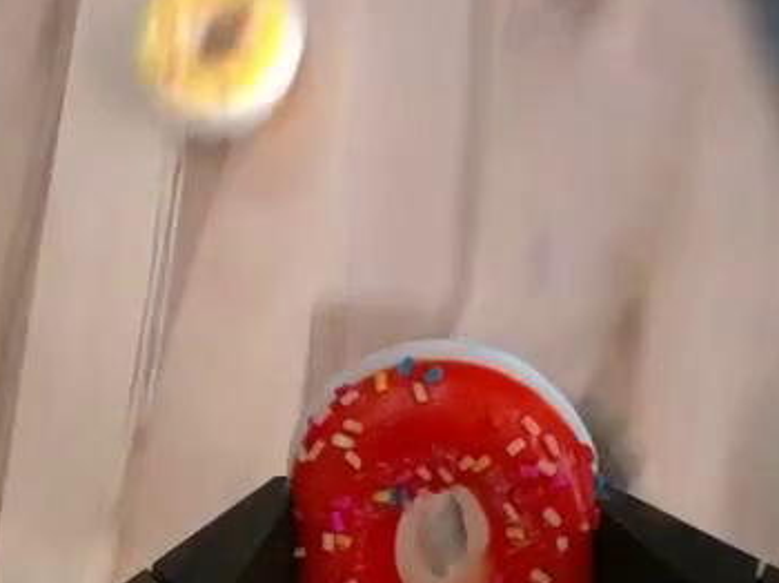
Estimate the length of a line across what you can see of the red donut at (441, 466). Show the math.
Physical span ≈ 3.6 cm
Opposite edges: (299, 530), (590, 530)
Span in the image = 590 − 299 = 291 px
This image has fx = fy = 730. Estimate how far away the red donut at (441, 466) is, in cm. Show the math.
Depth = focal length × physical span / span in the image = 730 × 3.6 / 291 = 9.0 cm
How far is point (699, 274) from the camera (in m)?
0.187
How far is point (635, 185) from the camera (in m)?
0.193
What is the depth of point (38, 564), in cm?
21.7
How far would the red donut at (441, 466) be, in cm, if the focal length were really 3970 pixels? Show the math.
Depth = focal length × physical span / span in the image = 3970 × 3.6 / 291 = 49.1 cm
